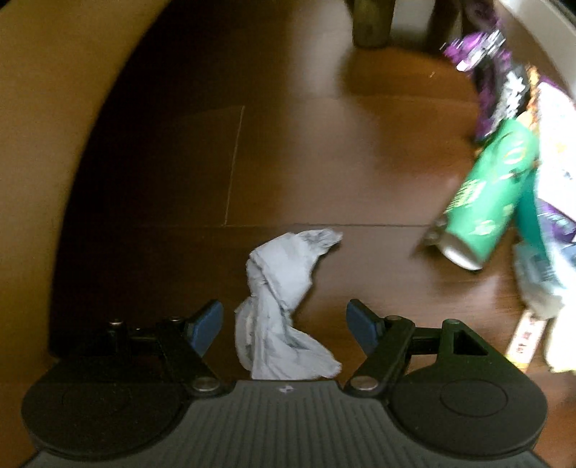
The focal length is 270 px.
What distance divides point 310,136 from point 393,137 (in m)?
0.080

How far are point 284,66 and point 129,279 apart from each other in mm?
301

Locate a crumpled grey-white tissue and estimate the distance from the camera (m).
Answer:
(284, 295), 0.193 m

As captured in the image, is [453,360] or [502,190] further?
[502,190]

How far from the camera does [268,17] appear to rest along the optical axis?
31.4cm

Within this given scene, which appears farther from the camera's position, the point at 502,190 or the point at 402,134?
the point at 402,134

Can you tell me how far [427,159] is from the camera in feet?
0.711

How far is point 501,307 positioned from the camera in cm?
17.3

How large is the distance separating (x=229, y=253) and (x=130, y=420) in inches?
7.91

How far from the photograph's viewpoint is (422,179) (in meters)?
0.215

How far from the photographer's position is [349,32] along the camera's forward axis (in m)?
0.273

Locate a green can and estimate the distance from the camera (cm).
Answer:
(485, 201), 15.3 cm

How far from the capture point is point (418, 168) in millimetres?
217

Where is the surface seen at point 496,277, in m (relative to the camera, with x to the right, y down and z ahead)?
(0.180, 0.032, 0.180)

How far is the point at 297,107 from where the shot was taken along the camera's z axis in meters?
0.258

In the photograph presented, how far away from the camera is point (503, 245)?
0.604ft

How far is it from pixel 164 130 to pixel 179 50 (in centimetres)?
18.0

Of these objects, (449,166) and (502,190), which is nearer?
(502,190)

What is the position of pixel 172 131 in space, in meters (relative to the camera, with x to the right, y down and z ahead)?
(-0.138, -0.131, 0.291)
